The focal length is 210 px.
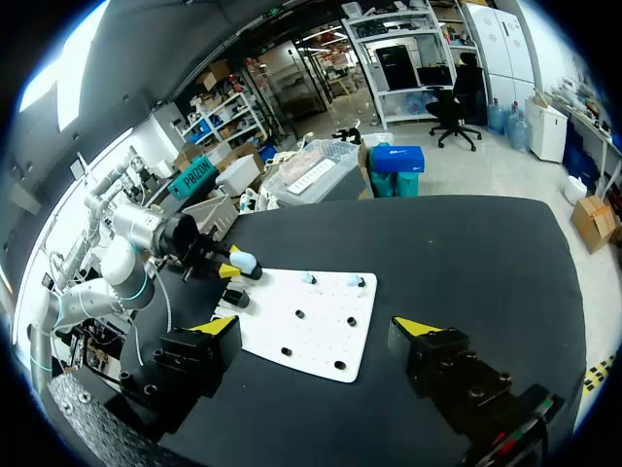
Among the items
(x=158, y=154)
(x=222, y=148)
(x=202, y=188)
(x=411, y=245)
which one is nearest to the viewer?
(x=411, y=245)

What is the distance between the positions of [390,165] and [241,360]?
4.099 feet

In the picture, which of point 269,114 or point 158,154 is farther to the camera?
point 158,154

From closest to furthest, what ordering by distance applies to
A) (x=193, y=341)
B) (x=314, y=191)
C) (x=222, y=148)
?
1. (x=193, y=341)
2. (x=314, y=191)
3. (x=222, y=148)

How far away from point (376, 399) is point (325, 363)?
0.082 m

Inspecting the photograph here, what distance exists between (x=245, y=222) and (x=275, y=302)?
1.062 ft

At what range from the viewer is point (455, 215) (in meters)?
0.302

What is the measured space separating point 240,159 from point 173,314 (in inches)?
72.52

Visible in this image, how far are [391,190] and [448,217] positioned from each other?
1.111m

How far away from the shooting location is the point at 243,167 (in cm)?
172.2

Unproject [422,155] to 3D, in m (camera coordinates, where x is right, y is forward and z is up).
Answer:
(0.657, 1.052, 0.548)

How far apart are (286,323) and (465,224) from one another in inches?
13.32

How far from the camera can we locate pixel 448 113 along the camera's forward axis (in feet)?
5.237

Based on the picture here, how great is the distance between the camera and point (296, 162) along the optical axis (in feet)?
2.898

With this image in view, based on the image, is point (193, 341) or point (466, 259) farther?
point (466, 259)

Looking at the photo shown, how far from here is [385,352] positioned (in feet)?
0.713

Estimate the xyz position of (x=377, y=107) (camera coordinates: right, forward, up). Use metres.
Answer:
(0.894, 2.374, 1.966)

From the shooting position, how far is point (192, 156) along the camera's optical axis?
2.855 m

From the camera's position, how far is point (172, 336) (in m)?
0.062

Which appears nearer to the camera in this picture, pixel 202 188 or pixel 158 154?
pixel 202 188

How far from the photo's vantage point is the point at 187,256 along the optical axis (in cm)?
33.0

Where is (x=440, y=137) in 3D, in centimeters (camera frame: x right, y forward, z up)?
(134.7, 168.2, 114.5)

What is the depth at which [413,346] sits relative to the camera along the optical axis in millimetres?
70
